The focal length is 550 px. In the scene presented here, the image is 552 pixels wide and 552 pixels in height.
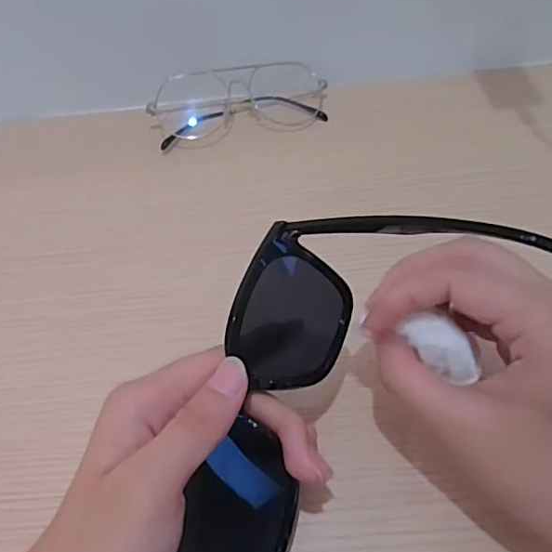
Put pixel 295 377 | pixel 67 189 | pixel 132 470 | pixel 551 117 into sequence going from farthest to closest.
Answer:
pixel 551 117 → pixel 67 189 → pixel 295 377 → pixel 132 470

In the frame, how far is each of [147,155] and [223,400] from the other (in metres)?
0.23

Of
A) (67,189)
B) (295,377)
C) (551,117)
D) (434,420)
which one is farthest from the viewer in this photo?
(551,117)

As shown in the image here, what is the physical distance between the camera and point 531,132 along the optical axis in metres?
0.39

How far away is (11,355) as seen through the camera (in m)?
0.30

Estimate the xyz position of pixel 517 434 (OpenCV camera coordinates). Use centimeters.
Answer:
(8.6, 5.7, 20.8)

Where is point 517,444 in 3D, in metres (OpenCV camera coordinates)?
(0.086, 0.060, 0.207)

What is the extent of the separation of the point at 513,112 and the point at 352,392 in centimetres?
24.8

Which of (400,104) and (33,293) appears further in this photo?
(400,104)

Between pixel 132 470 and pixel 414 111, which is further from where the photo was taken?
pixel 414 111

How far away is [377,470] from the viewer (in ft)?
0.87

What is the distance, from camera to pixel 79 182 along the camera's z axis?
368 millimetres

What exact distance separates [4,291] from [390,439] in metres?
0.23

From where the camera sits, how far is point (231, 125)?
40.7 centimetres

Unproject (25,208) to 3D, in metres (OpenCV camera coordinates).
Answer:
(-0.167, -0.045, 0.348)

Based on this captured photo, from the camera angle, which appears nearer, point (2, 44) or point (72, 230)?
point (72, 230)

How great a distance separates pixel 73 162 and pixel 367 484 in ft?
0.93

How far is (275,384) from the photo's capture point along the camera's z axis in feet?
0.79

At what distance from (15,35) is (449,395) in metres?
0.80

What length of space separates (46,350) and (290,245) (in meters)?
0.16

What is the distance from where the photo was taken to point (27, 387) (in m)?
0.29

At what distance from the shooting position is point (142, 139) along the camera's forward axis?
39.8 centimetres

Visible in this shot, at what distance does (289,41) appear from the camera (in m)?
0.79
